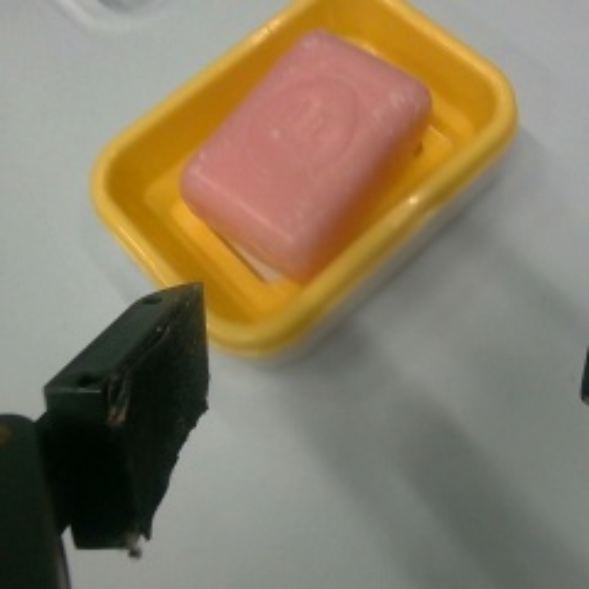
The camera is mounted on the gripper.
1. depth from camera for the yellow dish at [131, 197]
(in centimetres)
~18.6 cm
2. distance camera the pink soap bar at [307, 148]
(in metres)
~0.164 m
